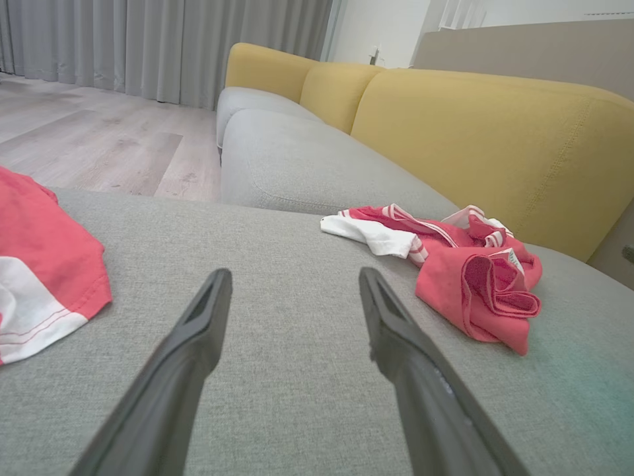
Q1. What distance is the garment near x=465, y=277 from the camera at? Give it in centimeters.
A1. Depth: 27.1 cm.

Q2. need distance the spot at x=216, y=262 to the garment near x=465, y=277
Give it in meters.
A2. Roughly 0.208 m in a straight line.

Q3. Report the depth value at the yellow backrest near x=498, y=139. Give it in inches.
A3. I'd say 32.4 in.

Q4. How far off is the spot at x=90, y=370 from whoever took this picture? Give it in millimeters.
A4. Depth: 160 mm.

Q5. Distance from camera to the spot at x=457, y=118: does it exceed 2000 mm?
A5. no

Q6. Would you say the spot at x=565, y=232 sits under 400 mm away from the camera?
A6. no

